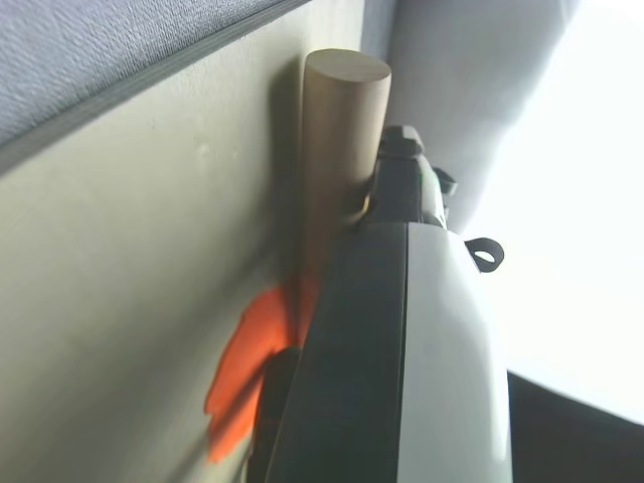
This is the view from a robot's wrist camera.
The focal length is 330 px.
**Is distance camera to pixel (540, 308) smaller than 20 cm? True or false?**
False

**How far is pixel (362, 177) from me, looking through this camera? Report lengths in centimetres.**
9.8 cm

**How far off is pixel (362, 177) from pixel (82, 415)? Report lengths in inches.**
3.5 in

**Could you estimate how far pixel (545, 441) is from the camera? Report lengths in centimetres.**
46.8 cm

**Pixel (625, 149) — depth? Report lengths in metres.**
0.229 m

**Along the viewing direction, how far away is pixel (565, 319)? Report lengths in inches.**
14.7 in

